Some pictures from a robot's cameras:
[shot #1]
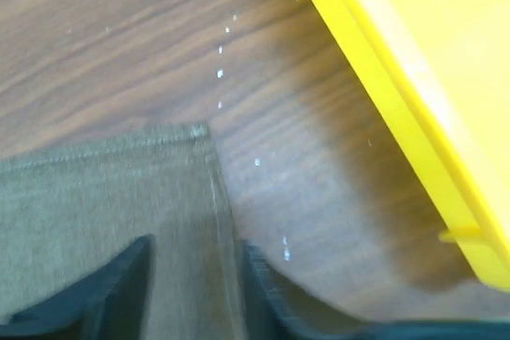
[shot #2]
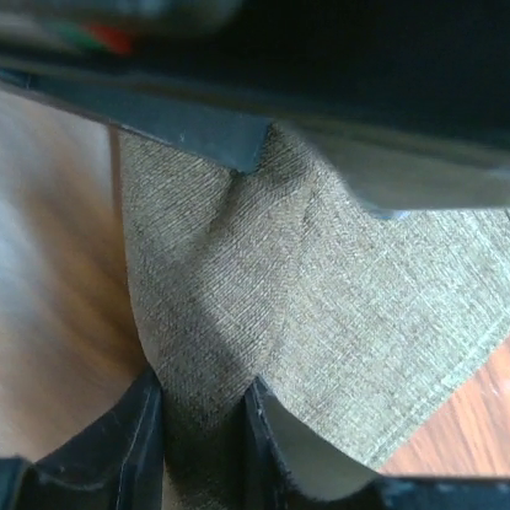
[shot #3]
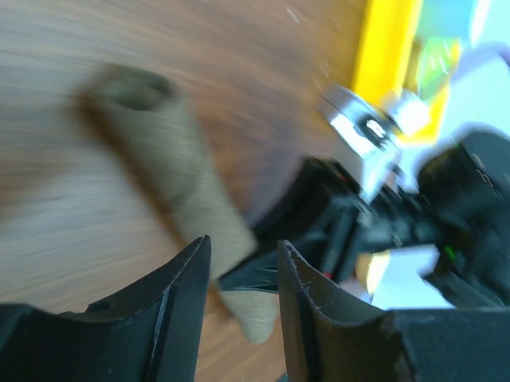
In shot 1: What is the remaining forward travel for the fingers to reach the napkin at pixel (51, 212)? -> 4.3cm
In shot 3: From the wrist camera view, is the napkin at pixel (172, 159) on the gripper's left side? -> yep
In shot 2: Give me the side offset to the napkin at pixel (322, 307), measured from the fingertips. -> right by 3.9cm
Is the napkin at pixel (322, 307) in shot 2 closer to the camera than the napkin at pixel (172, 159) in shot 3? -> yep
